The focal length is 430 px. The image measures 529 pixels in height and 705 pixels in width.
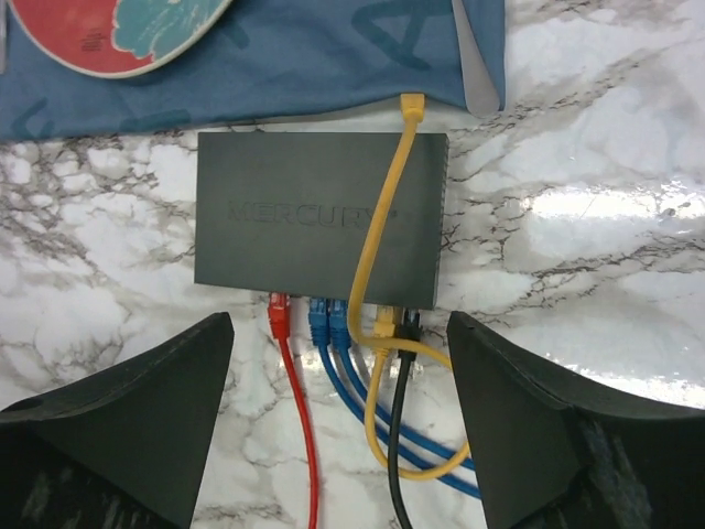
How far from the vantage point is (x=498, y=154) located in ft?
0.826

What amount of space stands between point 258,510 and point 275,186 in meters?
0.239

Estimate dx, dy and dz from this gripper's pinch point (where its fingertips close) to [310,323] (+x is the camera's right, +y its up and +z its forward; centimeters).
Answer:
(-2.3, -1.7, 13.0)

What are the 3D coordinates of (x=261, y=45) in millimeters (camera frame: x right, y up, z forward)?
(-59, 139, 271)

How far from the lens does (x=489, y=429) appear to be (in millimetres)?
104

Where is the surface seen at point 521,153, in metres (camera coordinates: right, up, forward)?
(0.096, 0.065, 0.248)

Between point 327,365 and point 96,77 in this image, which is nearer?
point 327,365

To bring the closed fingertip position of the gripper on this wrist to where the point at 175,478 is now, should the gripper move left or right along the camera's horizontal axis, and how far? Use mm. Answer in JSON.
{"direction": "left", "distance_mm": 37}

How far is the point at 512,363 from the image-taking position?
96 mm

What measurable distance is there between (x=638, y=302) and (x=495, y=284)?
77 millimetres

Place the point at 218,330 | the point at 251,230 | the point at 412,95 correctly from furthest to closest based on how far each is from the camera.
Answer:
the point at 251,230 > the point at 412,95 > the point at 218,330

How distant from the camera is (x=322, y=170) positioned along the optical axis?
0.838ft

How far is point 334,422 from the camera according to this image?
0.973 ft

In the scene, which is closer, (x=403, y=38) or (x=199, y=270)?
(x=403, y=38)

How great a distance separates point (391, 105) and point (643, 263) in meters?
0.171

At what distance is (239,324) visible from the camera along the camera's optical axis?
31.0cm

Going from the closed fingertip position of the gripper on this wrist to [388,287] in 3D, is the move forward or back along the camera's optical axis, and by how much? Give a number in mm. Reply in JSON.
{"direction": "forward", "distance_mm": 103}

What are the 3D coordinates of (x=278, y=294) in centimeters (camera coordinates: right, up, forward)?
(-5.0, -1.8, 28.1)

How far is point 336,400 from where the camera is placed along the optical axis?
0.295 m

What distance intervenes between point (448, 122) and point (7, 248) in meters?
0.376

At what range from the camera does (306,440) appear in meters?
0.299

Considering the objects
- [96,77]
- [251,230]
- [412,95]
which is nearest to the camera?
[412,95]

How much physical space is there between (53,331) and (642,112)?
17.72 inches

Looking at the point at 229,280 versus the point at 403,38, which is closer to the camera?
the point at 403,38

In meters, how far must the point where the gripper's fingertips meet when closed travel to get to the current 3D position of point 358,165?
0.127

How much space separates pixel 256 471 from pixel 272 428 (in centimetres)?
3.8

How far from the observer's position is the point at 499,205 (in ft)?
0.834
